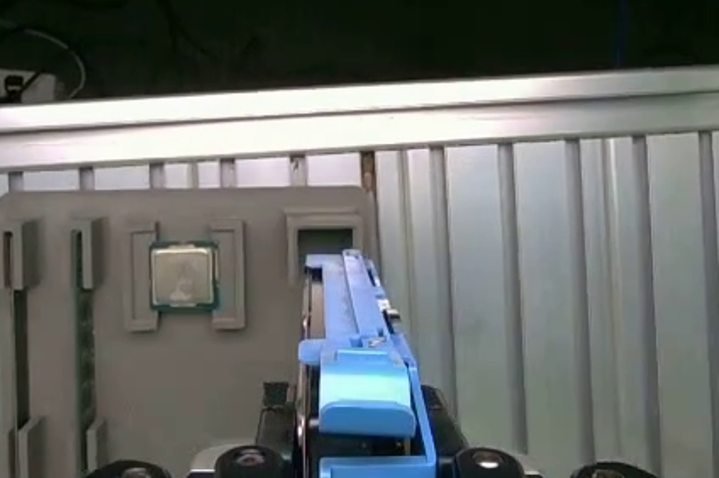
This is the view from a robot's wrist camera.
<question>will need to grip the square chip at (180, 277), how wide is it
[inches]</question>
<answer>Something like 1.4 inches.</answer>
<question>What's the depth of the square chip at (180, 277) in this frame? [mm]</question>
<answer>About 362 millimeters from the camera.</answer>
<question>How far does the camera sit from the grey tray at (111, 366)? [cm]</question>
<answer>37.1 centimeters.</answer>
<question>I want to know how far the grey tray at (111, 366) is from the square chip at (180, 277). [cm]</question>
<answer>About 6.7 centimeters apart.</answer>
